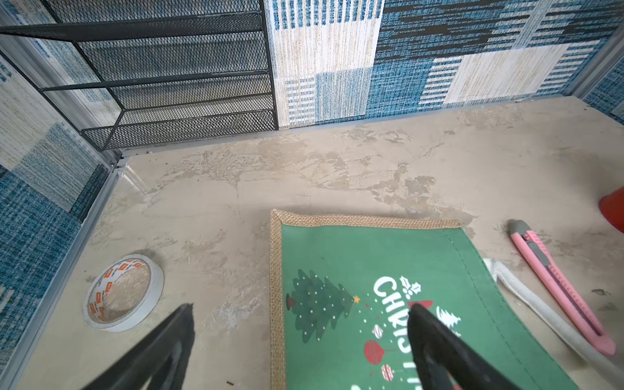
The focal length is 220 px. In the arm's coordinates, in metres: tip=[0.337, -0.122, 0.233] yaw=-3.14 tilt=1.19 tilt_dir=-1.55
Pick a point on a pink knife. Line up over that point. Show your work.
Pink knife: at (527, 241)
Going straight down, the gripper lands at: (308, 359)
Offset right in the picture: about 0.321 m
Offset up in the picture: about 0.129 m
Picture right, in the arm's axes = (cos(yaw), sin(yaw)) = (cos(-3.14), sin(-3.14)) = (-1.000, -0.002)
Picture up, in the arm's axes = (-sin(yaw), cos(yaw)) = (0.002, -1.000)
Move = offset right * picture right + offset up * picture up = 0.321 * (-1.000, -0.002) + 0.129 * (0.002, -1.000) = (-0.321, -0.130) m
Target = tip + move = (0.337, -0.122) + (-0.321, -0.130) = (0.016, -0.252) m
Length of the move = sqrt((-0.321)^2 + (-0.130)^2) = 0.346 m
Lined up to begin with (within 0.02 m)? 0.346 >= 0.02, so no
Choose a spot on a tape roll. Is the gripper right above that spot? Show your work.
Tape roll: at (131, 262)
Going straight down, the gripper lands at: (308, 359)
Offset right in the picture: about -0.267 m
Offset up in the picture: about 0.114 m
Picture right, in the arm's axes = (cos(yaw), sin(yaw)) = (cos(-3.14), sin(-3.14)) = (-1.000, -0.002)
Picture up, in the arm's axes = (-sin(yaw), cos(yaw)) = (0.002, -1.000)
Move = offset right * picture right + offset up * picture up = -0.267 * (-1.000, -0.002) + 0.114 * (0.002, -1.000) = (0.267, -0.113) m
Target = tip + move = (0.337, -0.122) + (0.267, -0.113) = (0.604, -0.235) m
Length of the move = sqrt(0.267^2 + (-0.113)^2) = 0.290 m
Lined up (within 0.02 m)? 0.290 >= 0.02, so no
